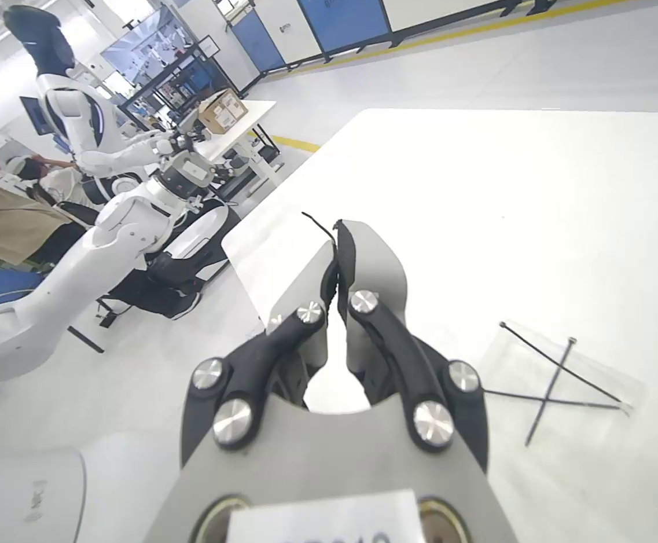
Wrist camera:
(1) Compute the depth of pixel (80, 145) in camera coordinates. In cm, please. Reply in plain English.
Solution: Relative to the camera, pixel (80, 145) sits at a depth of 120.7 centimetres.
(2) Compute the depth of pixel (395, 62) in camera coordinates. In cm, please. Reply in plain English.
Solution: Relative to the camera, pixel (395, 62) sits at a depth of 222.0 centimetres.
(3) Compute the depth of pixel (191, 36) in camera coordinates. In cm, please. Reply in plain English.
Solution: Relative to the camera, pixel (191, 36) sits at a depth of 420.6 centimetres.
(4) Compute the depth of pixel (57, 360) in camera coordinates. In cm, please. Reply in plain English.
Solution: Relative to the camera, pixel (57, 360) sits at a depth of 271.8 centimetres.
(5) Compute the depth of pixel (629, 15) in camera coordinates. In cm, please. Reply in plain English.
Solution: Relative to the camera, pixel (629, 15) sits at a depth of 111.9 centimetres.
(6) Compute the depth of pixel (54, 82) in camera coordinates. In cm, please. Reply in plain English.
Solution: Relative to the camera, pixel (54, 82) sits at a depth of 112.8 centimetres.
